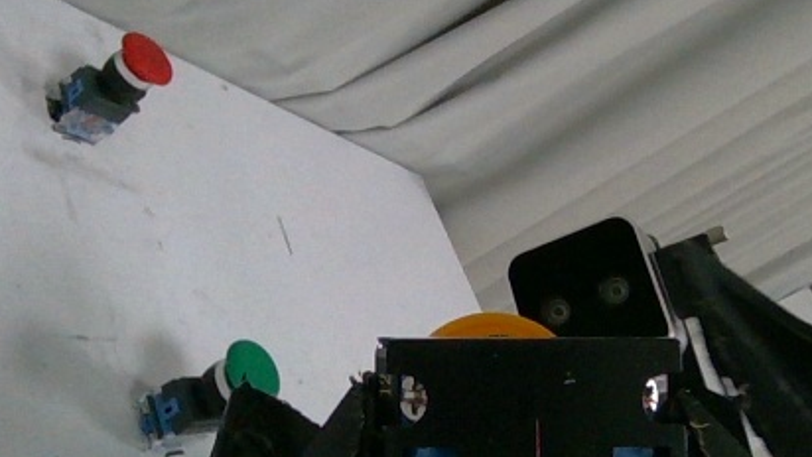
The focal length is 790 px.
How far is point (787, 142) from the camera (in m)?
1.185
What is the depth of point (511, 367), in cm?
8.6
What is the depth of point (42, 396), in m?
0.382
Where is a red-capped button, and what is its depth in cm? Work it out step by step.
Pixel: (148, 62)
Opposite edges: (123, 40), (170, 78)
Span in the image = sqrt((170 - 123)**2 + (78 - 40)**2) = 60 px
True span ~ 3.5 cm
Distance = focal length * true span / span in the image = 790 * 3.5 / 60 = 46.1 cm
